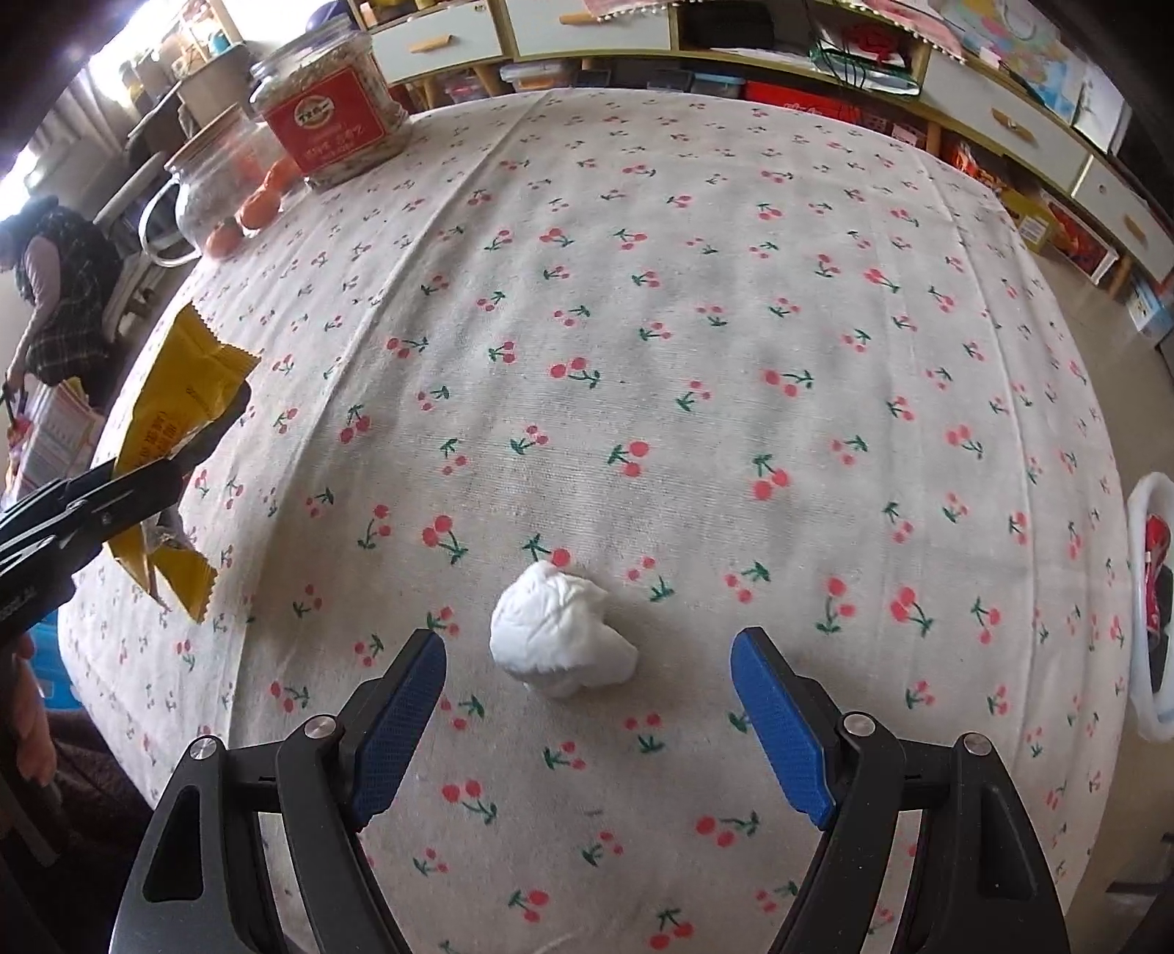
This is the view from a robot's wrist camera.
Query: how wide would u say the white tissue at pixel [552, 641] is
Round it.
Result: 4 centimeters.
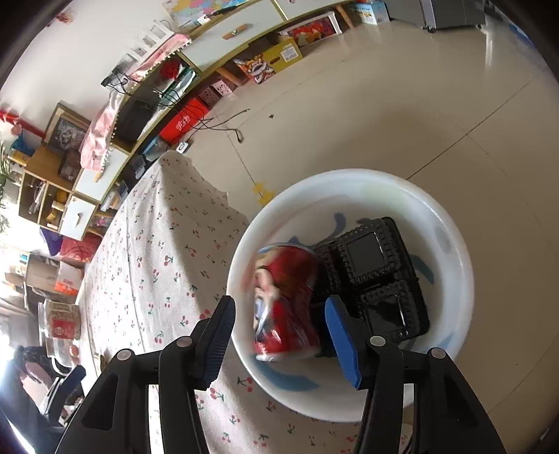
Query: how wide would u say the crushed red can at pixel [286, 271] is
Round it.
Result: 4 centimeters.
